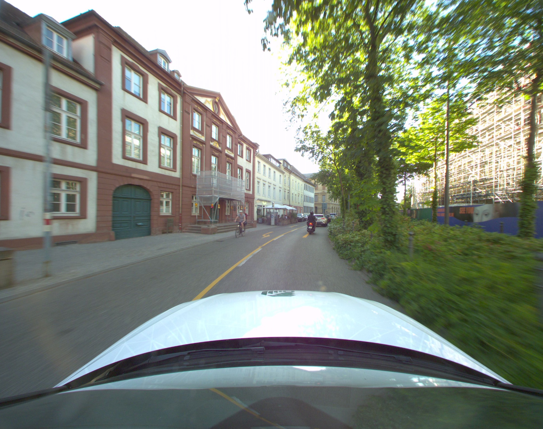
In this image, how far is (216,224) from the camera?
18.8 metres

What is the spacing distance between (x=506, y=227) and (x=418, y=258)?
8151 millimetres

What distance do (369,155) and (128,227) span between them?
13.3 meters

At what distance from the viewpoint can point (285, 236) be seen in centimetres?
1359

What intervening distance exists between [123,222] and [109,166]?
3.21 m

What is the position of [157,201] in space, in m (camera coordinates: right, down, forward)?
(-7.99, -0.77, 13.79)

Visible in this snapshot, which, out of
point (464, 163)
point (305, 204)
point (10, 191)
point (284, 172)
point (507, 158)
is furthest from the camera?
point (305, 204)

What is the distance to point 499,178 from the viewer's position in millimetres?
24825

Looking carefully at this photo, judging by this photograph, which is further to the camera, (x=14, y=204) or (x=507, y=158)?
(x=507, y=158)

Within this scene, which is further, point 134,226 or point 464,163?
point 464,163

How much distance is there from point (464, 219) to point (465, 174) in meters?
23.1

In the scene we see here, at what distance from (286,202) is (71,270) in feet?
136

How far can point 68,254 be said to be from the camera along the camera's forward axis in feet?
25.0

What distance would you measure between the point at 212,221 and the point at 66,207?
11.0 meters

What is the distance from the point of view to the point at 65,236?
919 cm

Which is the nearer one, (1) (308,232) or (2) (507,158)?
(1) (308,232)

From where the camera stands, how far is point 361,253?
5904 millimetres

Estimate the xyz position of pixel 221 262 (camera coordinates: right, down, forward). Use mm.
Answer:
(-1740, 1577, 6630)

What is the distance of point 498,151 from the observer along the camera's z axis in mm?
24897

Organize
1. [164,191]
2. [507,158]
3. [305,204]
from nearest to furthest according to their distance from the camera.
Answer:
[164,191]
[507,158]
[305,204]

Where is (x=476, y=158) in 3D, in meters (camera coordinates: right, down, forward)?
(29.95, -8.02, 30.29)

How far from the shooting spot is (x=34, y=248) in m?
8.19

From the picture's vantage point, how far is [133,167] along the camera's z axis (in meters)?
12.2
